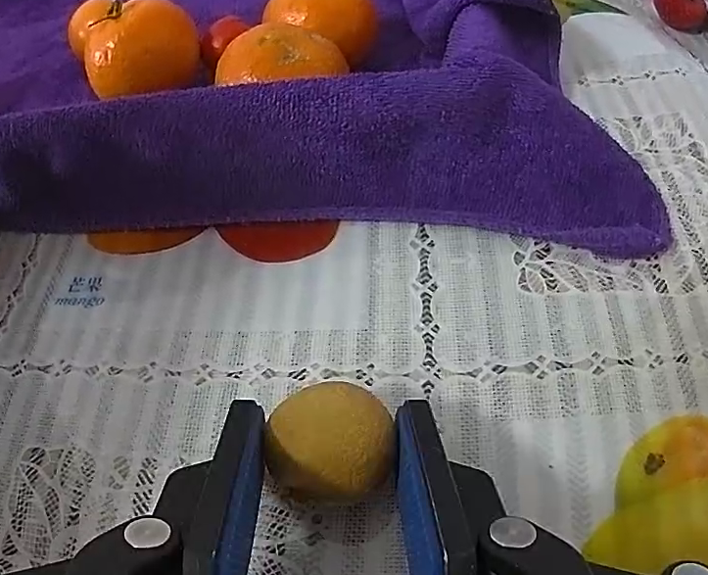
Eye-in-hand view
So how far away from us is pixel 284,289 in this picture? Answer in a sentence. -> Its depth is about 0.156 m.
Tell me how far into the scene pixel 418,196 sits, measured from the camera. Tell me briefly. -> Looks like 0.160 m.
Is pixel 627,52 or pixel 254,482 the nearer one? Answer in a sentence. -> I'd say pixel 254,482.
